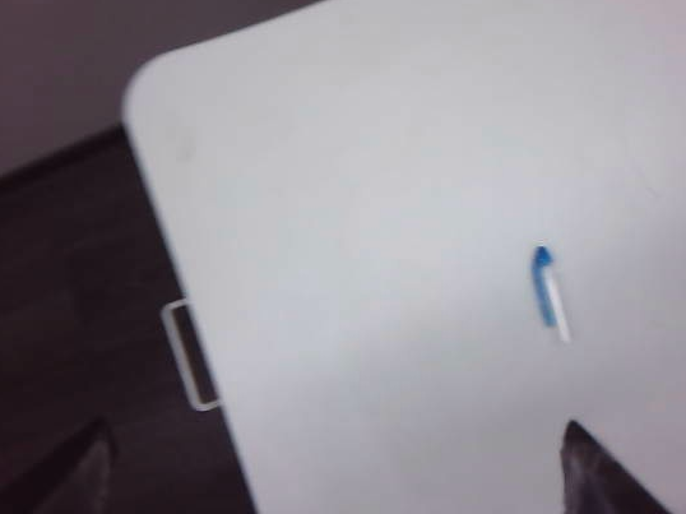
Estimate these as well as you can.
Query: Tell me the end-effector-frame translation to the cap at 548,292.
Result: right 11.3 cm / down 15.8 cm / forward 24.9 cm
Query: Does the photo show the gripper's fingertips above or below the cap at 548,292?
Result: below
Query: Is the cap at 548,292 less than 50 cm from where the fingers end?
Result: yes
